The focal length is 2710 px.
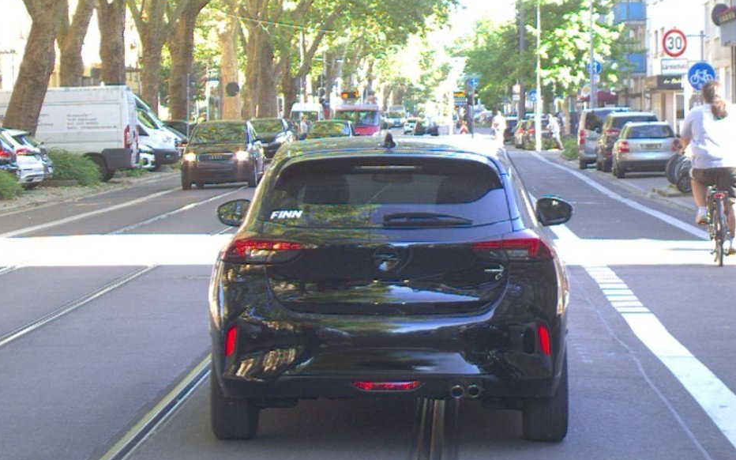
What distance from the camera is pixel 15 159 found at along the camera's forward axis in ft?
181

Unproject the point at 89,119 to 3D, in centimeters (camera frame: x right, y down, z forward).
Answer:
(-715, -280, 6931)

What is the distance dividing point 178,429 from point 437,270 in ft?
7.06

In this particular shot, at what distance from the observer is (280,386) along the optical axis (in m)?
12.0

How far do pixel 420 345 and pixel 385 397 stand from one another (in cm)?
31

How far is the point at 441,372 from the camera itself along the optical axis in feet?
39.2

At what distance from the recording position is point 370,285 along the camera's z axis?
1205 centimetres

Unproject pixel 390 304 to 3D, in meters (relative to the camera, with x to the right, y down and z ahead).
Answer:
(0.10, 0.33, 12.00)

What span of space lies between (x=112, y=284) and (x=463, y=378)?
13227mm

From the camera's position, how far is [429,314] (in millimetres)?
11994

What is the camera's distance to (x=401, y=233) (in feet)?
40.0

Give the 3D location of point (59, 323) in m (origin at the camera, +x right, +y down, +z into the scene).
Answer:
(-2.30, 0.70, 20.24)

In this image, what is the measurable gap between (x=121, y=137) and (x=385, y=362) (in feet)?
190

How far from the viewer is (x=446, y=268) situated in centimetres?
1197

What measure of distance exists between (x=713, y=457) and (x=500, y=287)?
136 centimetres

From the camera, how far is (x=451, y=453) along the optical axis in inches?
503

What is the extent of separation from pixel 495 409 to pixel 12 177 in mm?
42375

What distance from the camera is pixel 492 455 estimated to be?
40.6 feet
